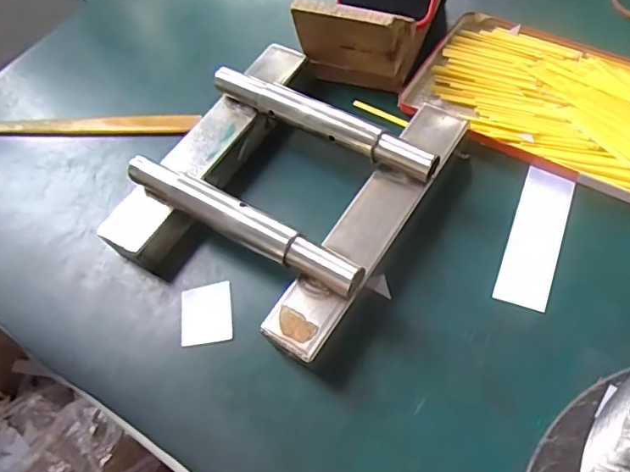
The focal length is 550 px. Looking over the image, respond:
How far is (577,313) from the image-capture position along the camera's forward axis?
12.45 inches

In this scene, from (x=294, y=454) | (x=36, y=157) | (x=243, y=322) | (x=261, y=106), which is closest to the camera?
(x=294, y=454)

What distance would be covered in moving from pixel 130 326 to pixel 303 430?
0.134 m

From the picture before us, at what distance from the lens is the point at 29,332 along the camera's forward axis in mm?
374

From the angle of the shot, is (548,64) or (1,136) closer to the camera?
(548,64)

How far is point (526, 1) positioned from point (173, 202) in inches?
13.47

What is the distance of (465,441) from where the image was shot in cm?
29.9

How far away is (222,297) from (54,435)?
41.6cm

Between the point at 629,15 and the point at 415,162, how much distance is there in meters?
0.249

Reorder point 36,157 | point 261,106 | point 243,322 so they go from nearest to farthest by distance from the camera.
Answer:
1. point 243,322
2. point 261,106
3. point 36,157

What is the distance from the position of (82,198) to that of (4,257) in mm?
65

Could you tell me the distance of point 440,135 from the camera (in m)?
0.372

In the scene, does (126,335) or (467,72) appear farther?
(467,72)

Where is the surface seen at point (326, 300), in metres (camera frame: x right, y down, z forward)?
(0.007, 0.038, 0.326)

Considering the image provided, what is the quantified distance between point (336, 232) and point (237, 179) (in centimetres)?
10.5

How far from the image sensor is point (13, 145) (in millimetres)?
485

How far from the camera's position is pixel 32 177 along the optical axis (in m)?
0.451

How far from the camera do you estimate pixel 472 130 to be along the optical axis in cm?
38.5

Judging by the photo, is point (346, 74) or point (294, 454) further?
point (346, 74)

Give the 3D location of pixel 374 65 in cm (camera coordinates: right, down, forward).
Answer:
(4.6, -13.0, 41.5)

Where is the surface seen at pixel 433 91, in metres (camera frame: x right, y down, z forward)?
(0.093, -0.112, 0.420)

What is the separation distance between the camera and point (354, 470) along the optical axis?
0.303m

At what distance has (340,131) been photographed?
0.367 m
